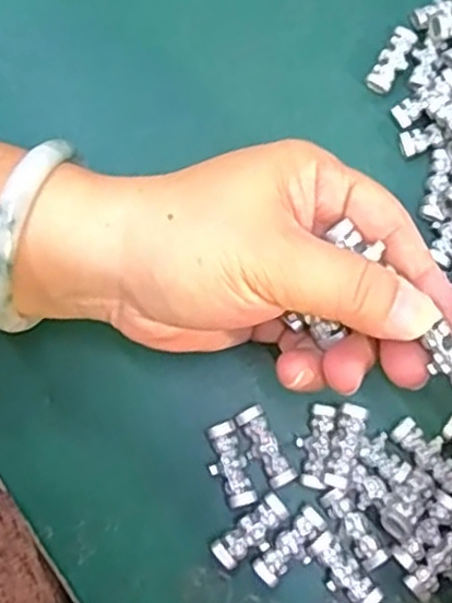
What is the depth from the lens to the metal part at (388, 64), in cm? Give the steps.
Opposite edges: (412, 29), (373, 92)
Real span across the line of sight ≈ 3.2 cm
Apparent span = √((412 − 373)² + (92 − 29)²) = 74 px
Focal length ≈ 740 px
Depth = focal length × real span ÷ apparent span = 740 × 3.2 ÷ 74 = 32.0 cm
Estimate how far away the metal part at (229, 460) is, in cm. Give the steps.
Opposite edges: (216, 424), (243, 508)
Real span across the line of sight ≈ 3.3 cm
Apparent span = √((243 − 216)² + (508 − 424)²) = 88 px
Depth = focal length × real span ÷ apparent span = 740 × 3.3 ÷ 88 = 27.8 cm
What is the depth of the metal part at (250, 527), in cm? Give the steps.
Opposite edges: (218, 562), (284, 504)
Real span across the line of sight ≈ 3.2 cm
Apparent span = √((284 − 218)² + (562 − 504)²) = 88 px
Depth = focal length × real span ÷ apparent span = 740 × 3.2 ÷ 88 = 26.9 cm
